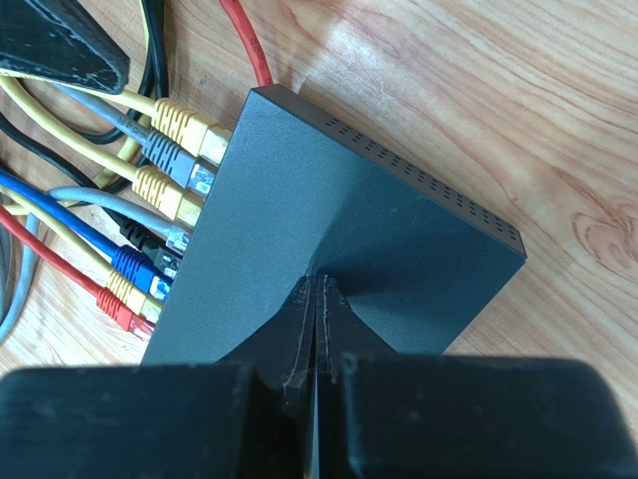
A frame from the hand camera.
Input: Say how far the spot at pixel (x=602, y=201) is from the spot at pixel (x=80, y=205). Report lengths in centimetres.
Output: ~23.4 cm
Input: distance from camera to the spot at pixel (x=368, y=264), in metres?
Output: I'd say 0.143 m.
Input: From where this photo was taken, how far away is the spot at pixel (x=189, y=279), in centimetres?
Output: Maybe 16.7 cm.
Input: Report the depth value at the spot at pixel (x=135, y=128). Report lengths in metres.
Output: The spot at pixel (x=135, y=128) sits about 0.166 m away.
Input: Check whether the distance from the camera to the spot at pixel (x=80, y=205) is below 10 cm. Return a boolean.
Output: False
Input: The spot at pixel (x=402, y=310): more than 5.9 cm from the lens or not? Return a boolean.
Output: True
